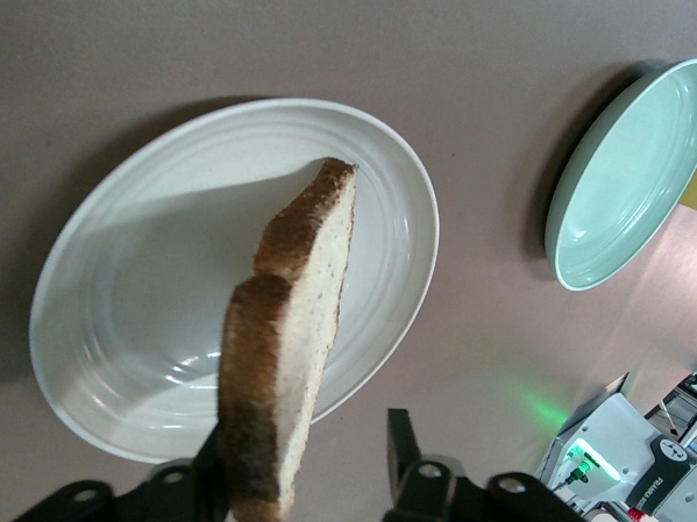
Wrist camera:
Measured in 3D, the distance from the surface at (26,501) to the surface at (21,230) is 5.9 in.
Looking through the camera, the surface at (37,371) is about 6.5 in away.
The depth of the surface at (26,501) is 8.8 in.
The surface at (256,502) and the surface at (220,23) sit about 6.4 in from each other.
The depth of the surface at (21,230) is 6.5 in.
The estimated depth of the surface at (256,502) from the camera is 4.6 in.
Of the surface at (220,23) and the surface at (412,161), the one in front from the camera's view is the surface at (220,23).
